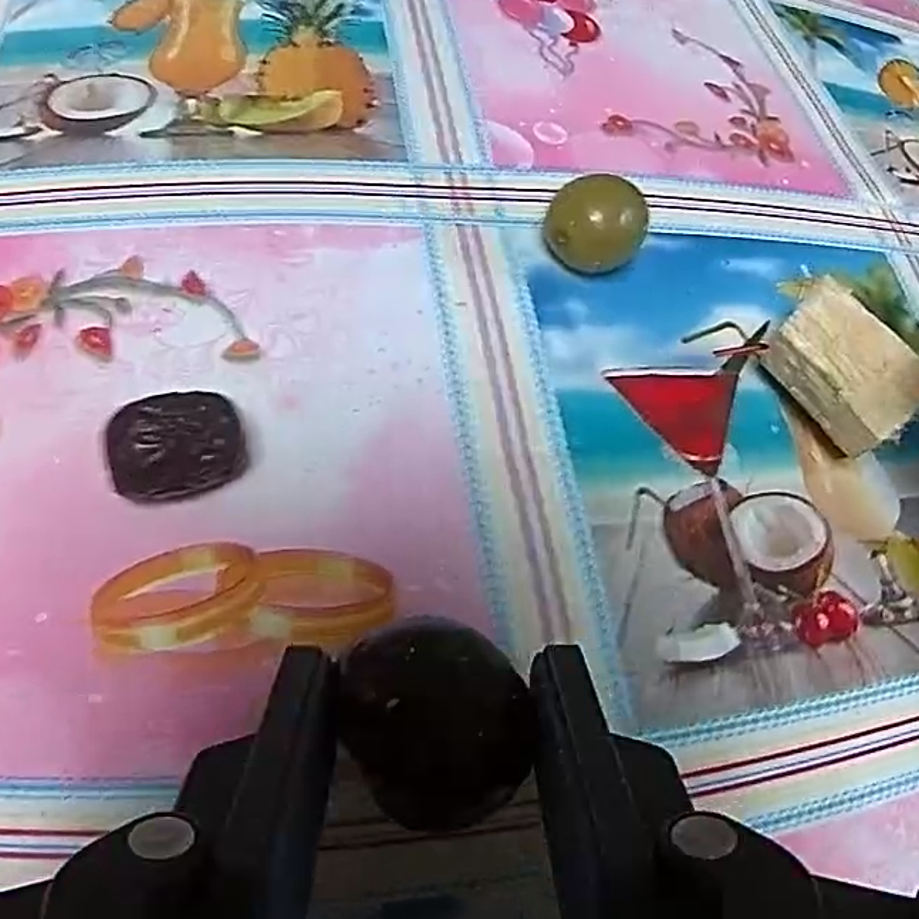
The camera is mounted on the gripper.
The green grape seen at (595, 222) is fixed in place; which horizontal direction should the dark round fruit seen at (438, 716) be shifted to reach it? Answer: Right
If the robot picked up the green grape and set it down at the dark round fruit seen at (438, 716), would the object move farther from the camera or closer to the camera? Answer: Closer
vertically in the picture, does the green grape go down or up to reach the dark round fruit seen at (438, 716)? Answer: Down
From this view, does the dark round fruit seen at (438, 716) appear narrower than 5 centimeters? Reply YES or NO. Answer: YES
